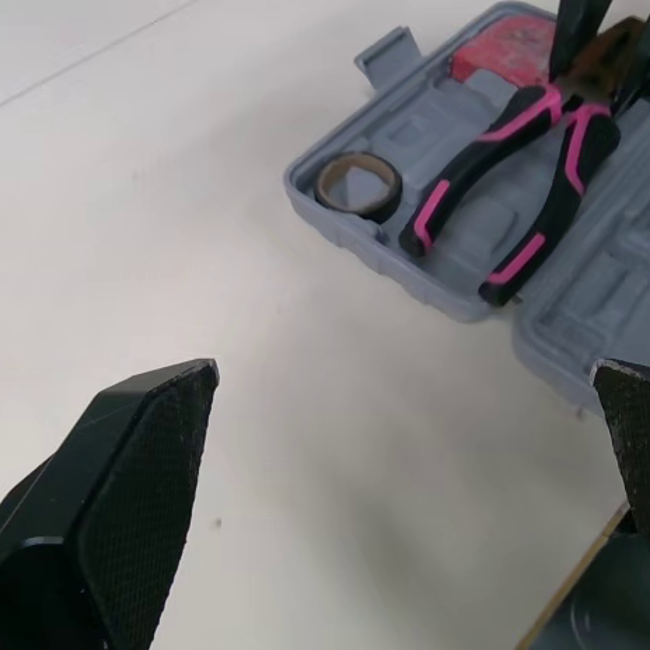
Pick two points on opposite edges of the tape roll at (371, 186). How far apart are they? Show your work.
Real span ≈ 4.2 cm
Edge pixels: (320, 172), (401, 195)
Span in pixels = √((401 − 320)² + (195 − 172)²) = 84 px
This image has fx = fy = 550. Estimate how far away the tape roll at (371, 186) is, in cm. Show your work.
Depth = focal length × real span ÷ span in pixels = 550 × 4.2 ÷ 84 = 27.5 cm
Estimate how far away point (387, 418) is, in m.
0.216
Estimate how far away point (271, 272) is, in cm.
25.5
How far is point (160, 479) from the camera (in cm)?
7.4
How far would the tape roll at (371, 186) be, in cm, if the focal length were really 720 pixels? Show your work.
Depth = focal length × real span ÷ span in pixels = 720 × 4.2 ÷ 84 = 36.0 cm
